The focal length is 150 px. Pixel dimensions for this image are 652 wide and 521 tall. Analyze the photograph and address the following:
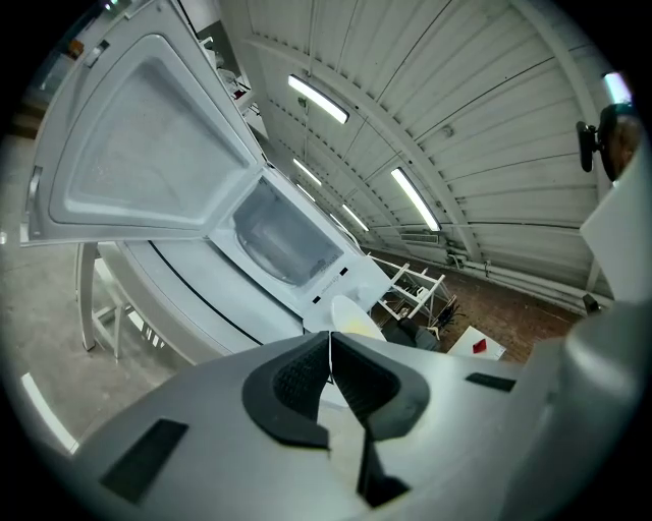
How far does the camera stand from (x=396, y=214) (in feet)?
11.159

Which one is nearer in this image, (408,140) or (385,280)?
(385,280)

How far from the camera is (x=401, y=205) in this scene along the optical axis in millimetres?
2969

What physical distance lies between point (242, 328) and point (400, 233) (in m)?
3.985

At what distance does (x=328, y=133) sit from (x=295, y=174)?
1563 mm

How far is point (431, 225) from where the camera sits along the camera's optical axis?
2162 mm

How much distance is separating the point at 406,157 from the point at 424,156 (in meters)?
0.310

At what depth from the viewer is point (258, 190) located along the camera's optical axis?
404mm

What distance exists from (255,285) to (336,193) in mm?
4256

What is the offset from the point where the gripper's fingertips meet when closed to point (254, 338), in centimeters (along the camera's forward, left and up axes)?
(12.3, 13.2, -8.4)

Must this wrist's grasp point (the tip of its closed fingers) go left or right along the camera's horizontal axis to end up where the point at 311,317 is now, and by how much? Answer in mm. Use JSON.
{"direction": "left", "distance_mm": 46}

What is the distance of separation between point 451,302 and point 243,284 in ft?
9.442

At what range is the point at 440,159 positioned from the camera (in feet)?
4.882

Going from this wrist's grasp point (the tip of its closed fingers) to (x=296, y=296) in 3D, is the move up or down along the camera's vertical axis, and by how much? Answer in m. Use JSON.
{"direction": "down", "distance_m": 0.048}

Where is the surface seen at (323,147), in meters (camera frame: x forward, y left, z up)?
(3.086, 0.073, 2.578)

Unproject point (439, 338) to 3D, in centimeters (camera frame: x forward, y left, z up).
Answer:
(170.3, -156.0, -110.6)

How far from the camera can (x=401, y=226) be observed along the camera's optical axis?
3422 mm

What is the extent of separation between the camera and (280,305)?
1.289 feet

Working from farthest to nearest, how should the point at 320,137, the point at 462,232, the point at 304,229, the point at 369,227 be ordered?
the point at 369,227 → the point at 320,137 → the point at 462,232 → the point at 304,229

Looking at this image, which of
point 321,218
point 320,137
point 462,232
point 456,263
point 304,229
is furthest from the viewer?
point 320,137

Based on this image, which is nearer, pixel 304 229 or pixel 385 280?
pixel 385 280

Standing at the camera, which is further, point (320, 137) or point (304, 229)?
point (320, 137)

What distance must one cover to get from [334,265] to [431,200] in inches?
106.15

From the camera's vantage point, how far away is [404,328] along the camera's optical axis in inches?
71.71

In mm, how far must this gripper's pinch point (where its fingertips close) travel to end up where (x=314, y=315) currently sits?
276

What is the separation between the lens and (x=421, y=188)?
85.60 inches

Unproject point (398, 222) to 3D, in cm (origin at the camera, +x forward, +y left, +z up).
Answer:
(356.5, -179.4, 90.5)
